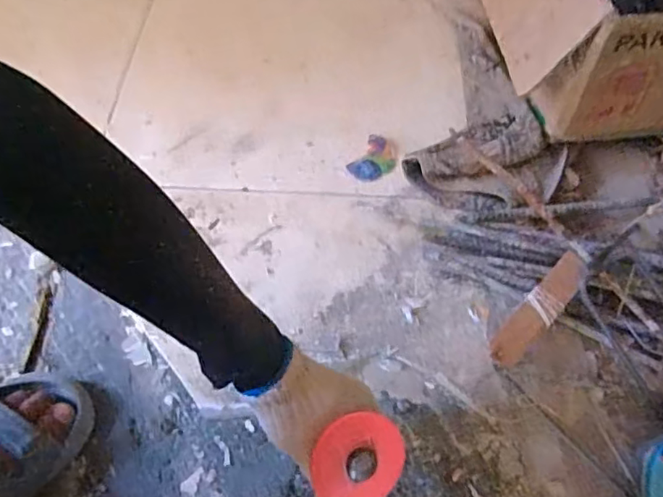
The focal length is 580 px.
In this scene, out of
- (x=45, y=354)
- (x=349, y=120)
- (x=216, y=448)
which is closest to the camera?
(x=216, y=448)

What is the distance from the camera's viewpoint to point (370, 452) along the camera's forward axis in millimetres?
452

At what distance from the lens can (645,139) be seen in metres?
0.809

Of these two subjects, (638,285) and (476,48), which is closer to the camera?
(638,285)

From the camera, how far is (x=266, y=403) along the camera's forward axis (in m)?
0.452

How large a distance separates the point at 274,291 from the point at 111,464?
0.241 m

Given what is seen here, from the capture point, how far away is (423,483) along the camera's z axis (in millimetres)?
562

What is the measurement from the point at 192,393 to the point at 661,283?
54.3 cm

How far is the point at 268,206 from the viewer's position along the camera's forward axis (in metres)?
0.745

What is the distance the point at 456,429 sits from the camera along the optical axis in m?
0.590

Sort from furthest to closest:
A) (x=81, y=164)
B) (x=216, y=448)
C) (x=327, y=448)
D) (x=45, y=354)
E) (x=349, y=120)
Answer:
(x=349, y=120)
(x=45, y=354)
(x=216, y=448)
(x=327, y=448)
(x=81, y=164)

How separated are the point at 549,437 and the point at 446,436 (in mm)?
101

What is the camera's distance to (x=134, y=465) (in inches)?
22.41

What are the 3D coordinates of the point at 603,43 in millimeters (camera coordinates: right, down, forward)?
(306, -231, 641)

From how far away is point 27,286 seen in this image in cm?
68.8

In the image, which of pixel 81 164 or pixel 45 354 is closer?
pixel 81 164

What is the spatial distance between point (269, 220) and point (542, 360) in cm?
36.2

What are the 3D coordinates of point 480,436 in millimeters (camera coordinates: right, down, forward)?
(153, 192, 583)

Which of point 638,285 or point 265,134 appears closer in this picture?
point 638,285

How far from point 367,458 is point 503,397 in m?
0.208

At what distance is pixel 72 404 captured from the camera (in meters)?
0.583

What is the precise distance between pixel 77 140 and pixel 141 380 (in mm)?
354

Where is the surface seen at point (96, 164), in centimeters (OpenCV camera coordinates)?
(-13.8, -4.9, 34.3)
